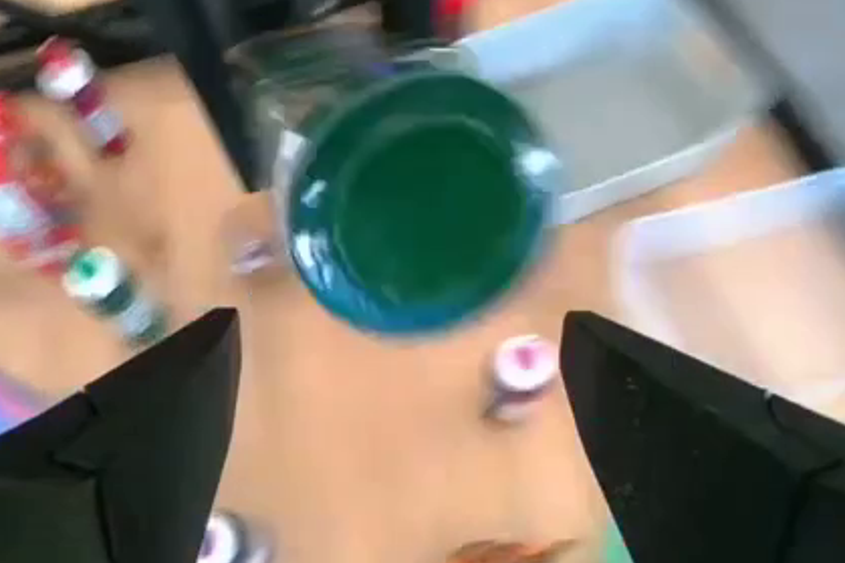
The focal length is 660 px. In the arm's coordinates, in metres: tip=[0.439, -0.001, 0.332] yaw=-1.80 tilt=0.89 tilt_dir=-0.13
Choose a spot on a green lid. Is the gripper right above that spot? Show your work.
Green lid: pixel (414, 222)
Going straight down, the gripper lands at: (409, 340)
Offset right in the image ≈ 0.002 m
Offset up in the image ≈ 0.015 m
Image right, in the arm's axes = (cos(yaw), sin(yaw)) = (cos(-1.80), sin(-1.80)) = (-0.227, -0.974)
Image up, in the arm's axes = (-sin(yaw), cos(yaw)) = (0.974, -0.227)
Move = offset right × image right + offset up × image up = 0.002 × (-0.227, -0.974) + 0.015 × (0.974, -0.227) = (0.014, -0.005) m
Target = tip + move = (0.439, -0.001) + (0.014, -0.005) = (0.453, -0.006) m
Distance to move = √(0.014² + (-0.005)²) = 0.015 m
Lined up (within 0.02 m)? 0.015 < 0.02, so yes
